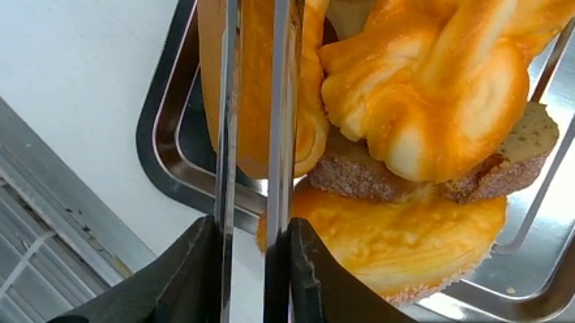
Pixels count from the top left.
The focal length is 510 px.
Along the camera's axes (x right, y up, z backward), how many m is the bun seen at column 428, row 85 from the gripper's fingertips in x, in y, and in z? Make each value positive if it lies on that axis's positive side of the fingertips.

(0.063, 0.049, -0.038)

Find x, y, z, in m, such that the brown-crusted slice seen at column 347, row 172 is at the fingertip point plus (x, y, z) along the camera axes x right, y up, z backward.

(0.038, 0.017, -0.071)

